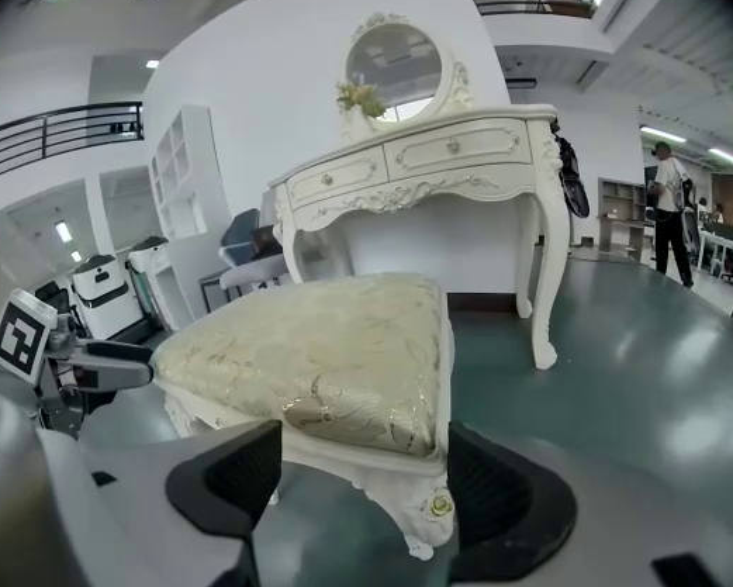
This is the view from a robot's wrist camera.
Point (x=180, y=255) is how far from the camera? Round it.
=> 48 in
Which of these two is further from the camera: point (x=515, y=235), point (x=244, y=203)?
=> point (x=244, y=203)
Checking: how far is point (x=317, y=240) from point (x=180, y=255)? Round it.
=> 41 in
